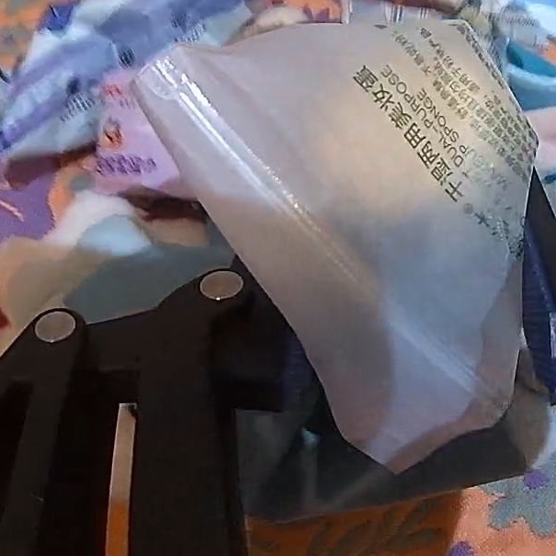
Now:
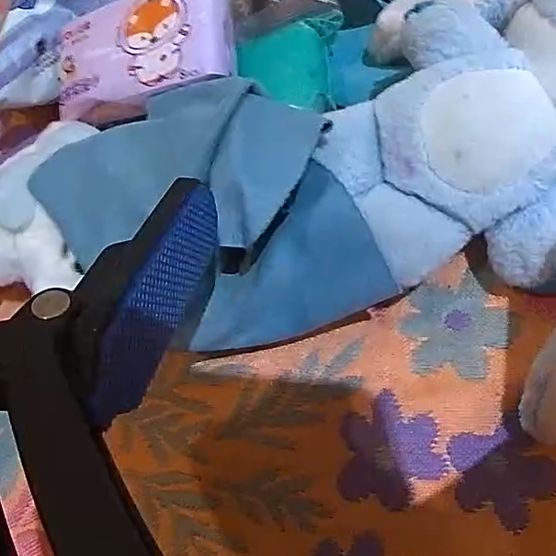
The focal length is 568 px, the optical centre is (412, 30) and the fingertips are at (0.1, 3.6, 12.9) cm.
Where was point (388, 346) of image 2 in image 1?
[467, 500]
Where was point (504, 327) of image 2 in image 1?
out of view
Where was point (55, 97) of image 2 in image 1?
[86, 148]
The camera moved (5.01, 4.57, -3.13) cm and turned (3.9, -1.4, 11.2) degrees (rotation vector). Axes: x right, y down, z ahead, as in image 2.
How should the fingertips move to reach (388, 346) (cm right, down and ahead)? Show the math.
Same point in image 1: (467, 500)
Lens distortion: too large to triangulate
Estimated depth: about 13.8 cm
Right of the camera: about -0.7 cm
Down from the camera: about 8.6 cm
Offset = (right, down, depth) - fingertips = (-0.7, 8.6, 13.8) - (0.1, 3.6, 12.9) = (-0.8, 5.0, 0.9) cm
Would the fingertips close on that exact spot? no
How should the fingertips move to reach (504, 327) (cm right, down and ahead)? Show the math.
Same point in image 1: out of view, so can't triangulate
Estimated depth: about 13.8 cm
Right of the camera: about 2.5 cm
Down from the camera: about 8.1 cm
Offset = (right, down, depth) - fingertips = (2.5, 8.1, 13.8) - (0.1, 3.6, 12.9) = (2.4, 4.5, 0.9) cm
Would the fingertips close on that exact spot? no
